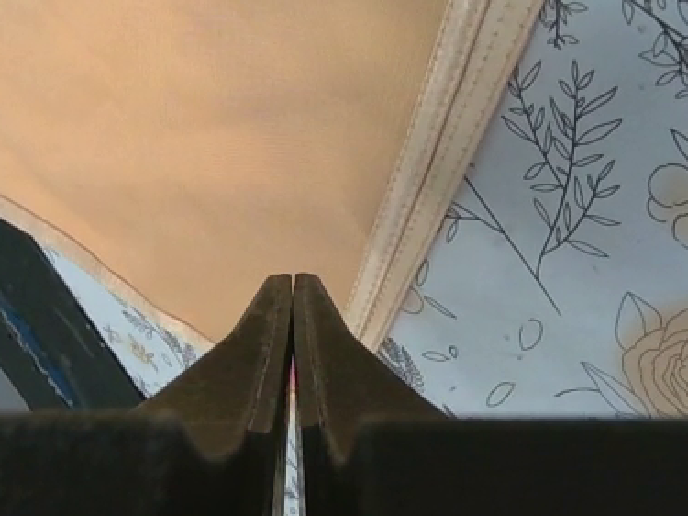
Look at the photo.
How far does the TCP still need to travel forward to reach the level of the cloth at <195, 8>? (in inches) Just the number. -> 3.1
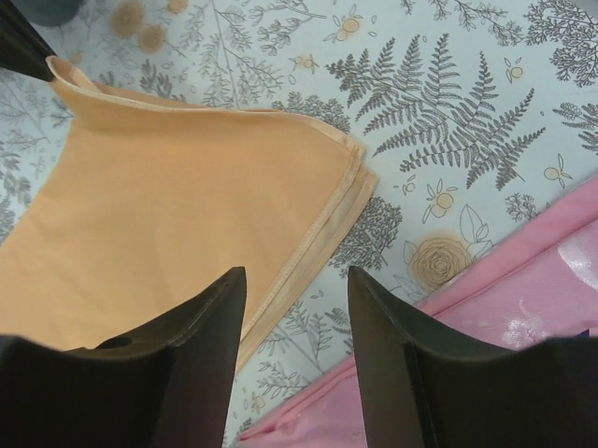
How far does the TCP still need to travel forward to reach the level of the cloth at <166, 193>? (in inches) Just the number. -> 5.5
